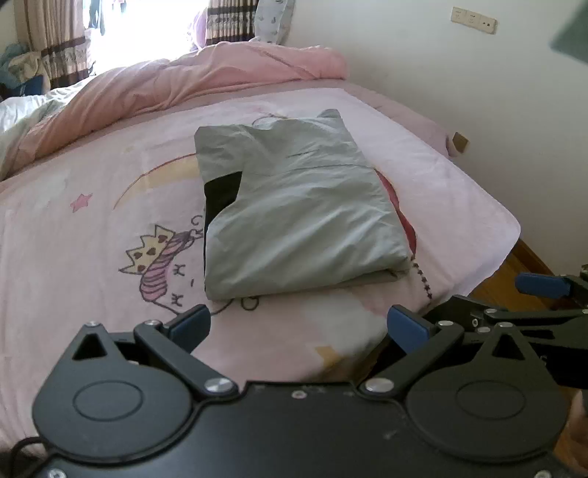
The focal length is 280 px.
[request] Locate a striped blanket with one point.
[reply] I'd need a view that shows the striped blanket, and this one doesn't.
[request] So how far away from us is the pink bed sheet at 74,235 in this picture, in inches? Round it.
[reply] 15 in
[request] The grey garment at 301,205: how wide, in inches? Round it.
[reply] 11 in
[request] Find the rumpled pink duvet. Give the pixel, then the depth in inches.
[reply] 176,87, 31 in
